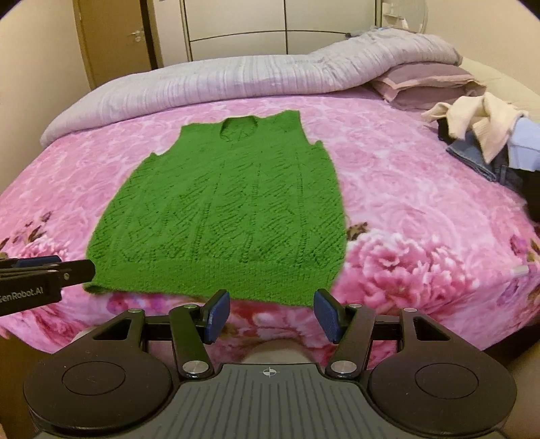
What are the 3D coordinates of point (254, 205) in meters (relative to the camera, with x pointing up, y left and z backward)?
(0.040, 0.025, -0.379)

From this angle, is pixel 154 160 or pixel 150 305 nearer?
pixel 150 305

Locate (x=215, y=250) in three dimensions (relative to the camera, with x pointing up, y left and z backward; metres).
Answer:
(-0.025, 0.072, -0.320)

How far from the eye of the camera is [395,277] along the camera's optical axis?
0.971 ft

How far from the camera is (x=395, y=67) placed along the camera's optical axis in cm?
75.3

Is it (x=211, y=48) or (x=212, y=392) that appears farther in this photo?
(x=211, y=48)

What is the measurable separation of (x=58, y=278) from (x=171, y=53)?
260.0 centimetres

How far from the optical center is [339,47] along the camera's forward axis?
1.017m

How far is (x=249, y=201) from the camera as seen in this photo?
15.23 inches

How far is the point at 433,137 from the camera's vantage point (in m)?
0.625

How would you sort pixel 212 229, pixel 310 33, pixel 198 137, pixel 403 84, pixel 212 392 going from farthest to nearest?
pixel 310 33, pixel 403 84, pixel 198 137, pixel 212 229, pixel 212 392

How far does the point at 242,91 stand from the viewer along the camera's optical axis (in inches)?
33.17

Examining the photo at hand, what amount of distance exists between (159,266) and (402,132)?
720mm

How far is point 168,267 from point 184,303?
5.1 centimetres

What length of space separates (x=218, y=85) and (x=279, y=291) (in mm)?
846

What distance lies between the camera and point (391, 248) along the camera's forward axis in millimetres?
324

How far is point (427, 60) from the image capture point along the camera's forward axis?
0.710 m

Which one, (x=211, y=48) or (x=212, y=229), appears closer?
(x=212, y=229)

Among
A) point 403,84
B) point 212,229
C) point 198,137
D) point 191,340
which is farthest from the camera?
point 403,84

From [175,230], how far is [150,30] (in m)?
2.497

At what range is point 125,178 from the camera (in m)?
0.511

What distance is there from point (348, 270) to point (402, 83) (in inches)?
32.90

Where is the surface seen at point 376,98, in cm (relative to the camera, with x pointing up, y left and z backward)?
(54.3, -42.9, -86.7)
